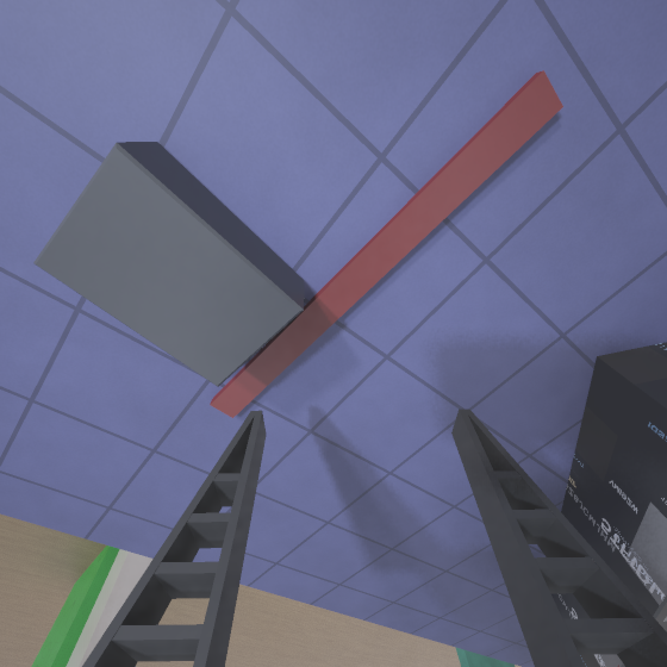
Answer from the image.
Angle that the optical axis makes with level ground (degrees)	60
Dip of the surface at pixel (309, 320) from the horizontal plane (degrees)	0
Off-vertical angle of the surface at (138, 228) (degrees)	90
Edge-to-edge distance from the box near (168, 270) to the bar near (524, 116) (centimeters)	0.7
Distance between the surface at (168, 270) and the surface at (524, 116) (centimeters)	10.6
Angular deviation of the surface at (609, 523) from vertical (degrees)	0
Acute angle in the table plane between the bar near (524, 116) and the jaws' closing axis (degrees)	46
